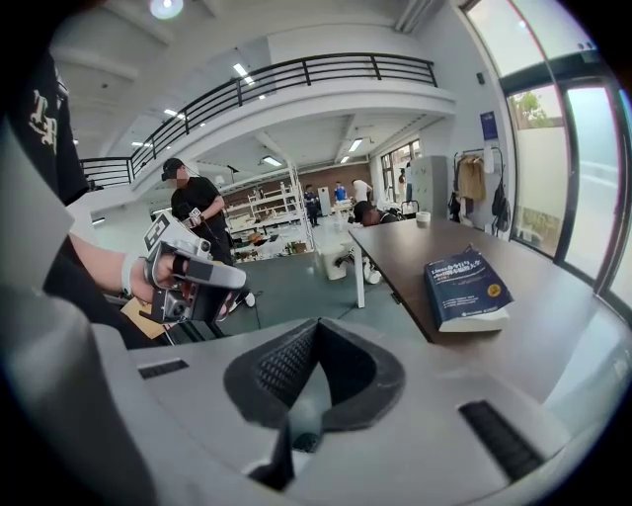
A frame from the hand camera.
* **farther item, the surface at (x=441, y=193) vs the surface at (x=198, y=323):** The surface at (x=441, y=193)
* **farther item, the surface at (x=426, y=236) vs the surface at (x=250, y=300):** The surface at (x=250, y=300)
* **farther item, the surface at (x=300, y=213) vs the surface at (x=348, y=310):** The surface at (x=300, y=213)
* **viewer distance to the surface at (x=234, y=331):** 1.3 m
